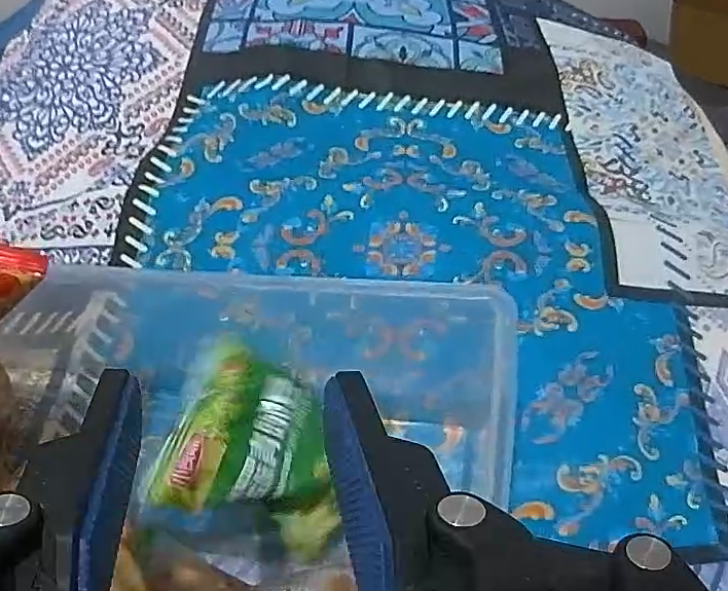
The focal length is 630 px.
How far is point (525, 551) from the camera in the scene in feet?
0.245

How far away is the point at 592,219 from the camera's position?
11.16 inches

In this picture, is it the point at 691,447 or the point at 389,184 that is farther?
the point at 389,184

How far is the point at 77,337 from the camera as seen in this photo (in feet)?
0.852

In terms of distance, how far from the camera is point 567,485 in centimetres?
20.7

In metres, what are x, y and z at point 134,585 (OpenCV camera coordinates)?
(-0.049, 0.068, 0.130)

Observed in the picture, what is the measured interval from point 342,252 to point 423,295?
10.3 cm

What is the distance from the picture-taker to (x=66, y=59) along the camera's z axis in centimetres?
37.3

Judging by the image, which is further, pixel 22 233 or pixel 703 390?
pixel 22 233

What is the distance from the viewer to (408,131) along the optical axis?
1.095 ft

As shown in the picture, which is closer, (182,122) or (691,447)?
(691,447)

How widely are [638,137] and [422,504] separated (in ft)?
1.083

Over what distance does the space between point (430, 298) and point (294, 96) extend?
21.3 cm

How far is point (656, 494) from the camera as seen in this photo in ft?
0.666

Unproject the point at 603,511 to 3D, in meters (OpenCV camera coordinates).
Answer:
(0.084, 0.074, 0.199)

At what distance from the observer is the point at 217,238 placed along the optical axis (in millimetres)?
281

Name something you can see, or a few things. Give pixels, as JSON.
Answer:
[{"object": "bin", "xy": [492, 359]}]

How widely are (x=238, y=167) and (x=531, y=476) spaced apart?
0.204 meters
